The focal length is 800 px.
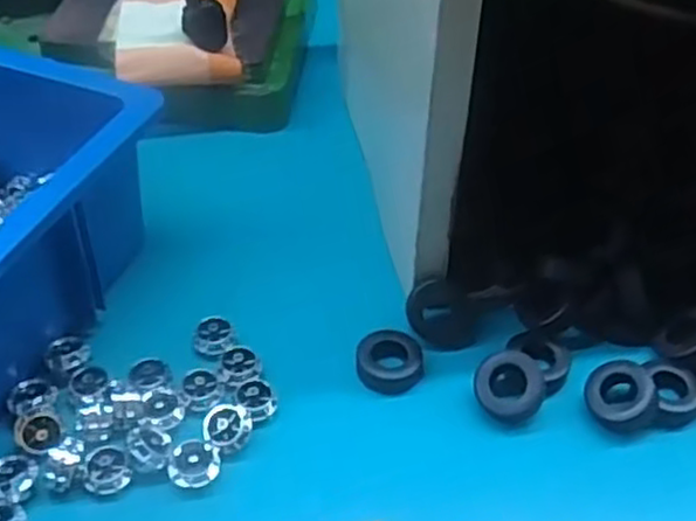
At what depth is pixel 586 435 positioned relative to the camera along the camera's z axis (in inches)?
17.34

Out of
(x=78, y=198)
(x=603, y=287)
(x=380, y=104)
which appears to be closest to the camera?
(x=78, y=198)

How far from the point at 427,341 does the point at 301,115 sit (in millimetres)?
285

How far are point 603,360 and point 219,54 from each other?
36.4cm

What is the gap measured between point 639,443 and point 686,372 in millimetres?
56

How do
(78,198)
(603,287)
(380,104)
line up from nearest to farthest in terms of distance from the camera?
(78,198), (603,287), (380,104)

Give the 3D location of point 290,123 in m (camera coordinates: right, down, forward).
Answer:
(-0.049, -0.117, 0.684)

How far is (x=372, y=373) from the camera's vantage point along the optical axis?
1.516 ft

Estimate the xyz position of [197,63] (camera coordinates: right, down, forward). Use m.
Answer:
(-0.115, -0.151, 0.618)

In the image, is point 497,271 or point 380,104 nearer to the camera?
point 497,271

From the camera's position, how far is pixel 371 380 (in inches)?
18.29

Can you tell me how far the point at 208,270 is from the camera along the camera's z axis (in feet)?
1.993

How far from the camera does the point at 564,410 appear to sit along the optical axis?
0.449 meters

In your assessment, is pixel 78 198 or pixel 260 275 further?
pixel 260 275

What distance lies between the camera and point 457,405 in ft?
1.488

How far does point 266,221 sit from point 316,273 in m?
0.069

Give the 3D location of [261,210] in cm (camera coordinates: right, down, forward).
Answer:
(-7.0, -4.0, 65.0)

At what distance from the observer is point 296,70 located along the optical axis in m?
0.708

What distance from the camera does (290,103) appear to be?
0.688m

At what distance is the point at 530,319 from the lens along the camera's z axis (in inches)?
19.47

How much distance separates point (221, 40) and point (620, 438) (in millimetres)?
415

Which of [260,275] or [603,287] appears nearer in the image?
[603,287]

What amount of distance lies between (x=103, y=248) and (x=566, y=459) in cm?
29.0
